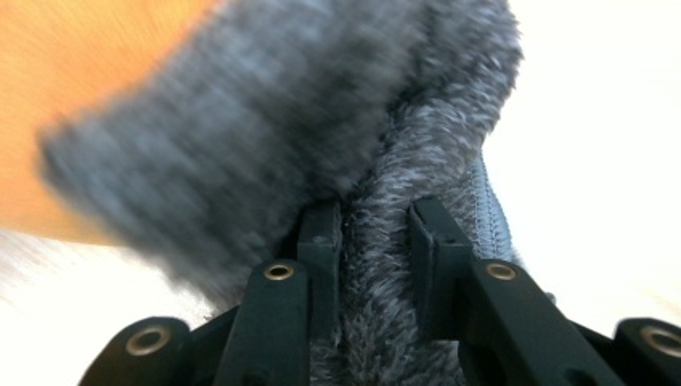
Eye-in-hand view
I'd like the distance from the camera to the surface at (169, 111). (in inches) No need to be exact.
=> About 3 inches
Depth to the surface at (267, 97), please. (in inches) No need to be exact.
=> About 3 inches
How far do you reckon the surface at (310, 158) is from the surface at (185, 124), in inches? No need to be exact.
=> About 1 inch
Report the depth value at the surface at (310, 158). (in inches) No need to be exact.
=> About 3 inches
